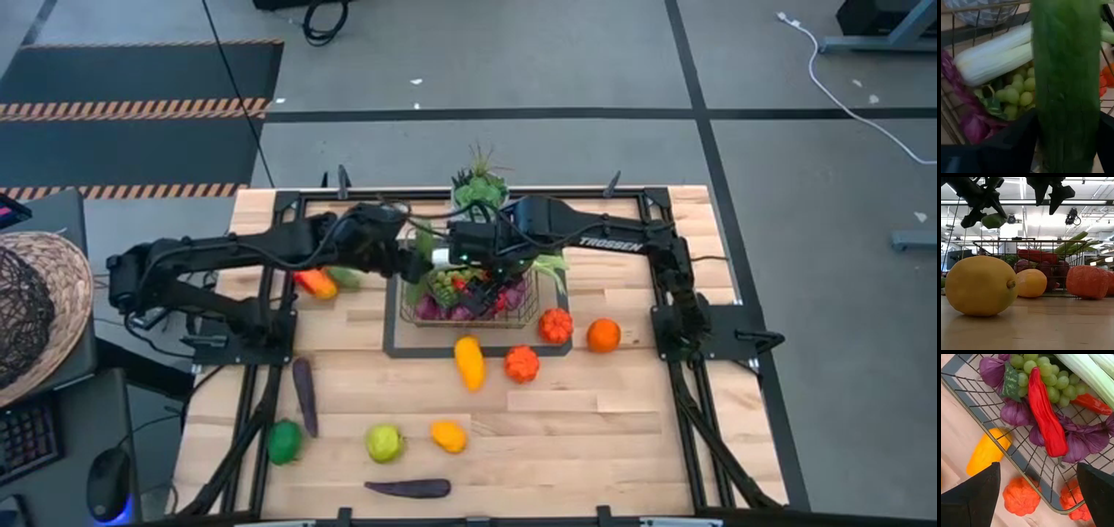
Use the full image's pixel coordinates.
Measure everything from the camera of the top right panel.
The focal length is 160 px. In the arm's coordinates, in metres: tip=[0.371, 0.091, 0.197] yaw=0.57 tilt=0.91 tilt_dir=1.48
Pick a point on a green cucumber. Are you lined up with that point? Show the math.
Green cucumber: at (1064, 72)
Where the gripper would land if lowered vertically: (994, 127)
Error right in the image: about -0.029 m, after correcting for the viewing angle (in raw pixels, the point is right of the landing spot)
Error up in the image: about 0.014 m
Image right, in the arm's axes = (cos(yaw), sin(yaw)) = (cos(0.57), sin(0.57)) = (0.842, 0.540)
Image up, in the arm's axes = (-sin(yaw), cos(yaw)) = (-0.540, 0.842)
Move = error right * image right + error up * image up = -0.029 * (0.842, 0.540) + 0.014 * (-0.540, 0.842) = (-0.032, -0.004) m
Goal = tip + move = (0.371, 0.091) + (-0.032, -0.004) = (0.339, 0.087) m
Length of the move = sqrt((-0.032)^2 + (-0.004)^2) = 0.032 m
Lined up (within 0.02 m)? 0.032 >= 0.02, so no
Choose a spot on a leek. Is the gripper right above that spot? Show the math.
Leek: at (994, 58)
Where the gripper would land if lowered vertically: (994, 127)
Error right in the image: about -0.022 m
Error up in the image: about 0.088 m
Image right, in the arm's axes = (cos(yaw), sin(yaw)) = (cos(0.57), sin(0.57)) = (0.842, 0.540)
Image up, in the arm's axes = (-sin(yaw), cos(yaw)) = (-0.540, 0.842)
Move = error right * image right + error up * image up = -0.022 * (0.842, 0.540) + 0.088 * (-0.540, 0.842) = (-0.066, 0.062) m
Goal = tip + move = (0.371, 0.091) + (-0.066, 0.062) = (0.305, 0.153) m
Length of the move = sqrt((-0.066)^2 + 0.062^2) = 0.091 m
Lined up (within 0.02 m)? 0.091 >= 0.02, so no
